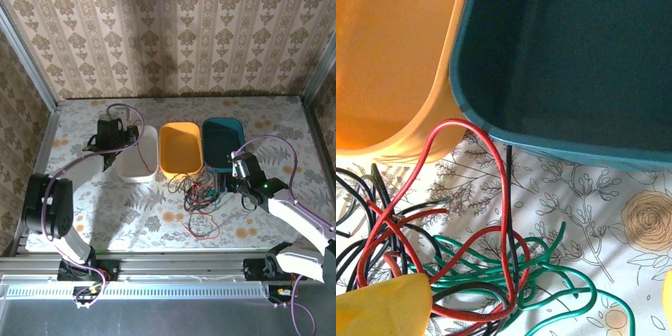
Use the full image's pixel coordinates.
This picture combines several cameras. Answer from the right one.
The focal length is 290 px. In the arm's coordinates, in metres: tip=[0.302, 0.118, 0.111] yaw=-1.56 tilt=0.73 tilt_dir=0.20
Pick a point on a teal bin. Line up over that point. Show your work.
Teal bin: at (600, 151)
Where the gripper would land: (571, 272)
Gap right in the image ≈ 0.022 m
Gap up in the image ≈ 0.056 m
Image right, in the arm's axes = (cos(yaw), sin(yaw)) = (cos(-1.56), sin(-1.56)) = (0.011, -1.000)
Image up, in the arm's axes = (-sin(yaw), cos(yaw)) = (1.000, 0.011)
Move = gap right * image right + gap up * image up = 0.022 * (0.011, -1.000) + 0.056 * (1.000, 0.011) = (0.056, -0.021) m
New position = tip + move = (0.302, 0.118) + (0.056, -0.021) = (0.358, 0.097) m
Length of the move = sqrt(0.056^2 + (-0.021)^2) = 0.060 m
Lined up before moving (within 0.02 m)? 0.060 >= 0.02, so no
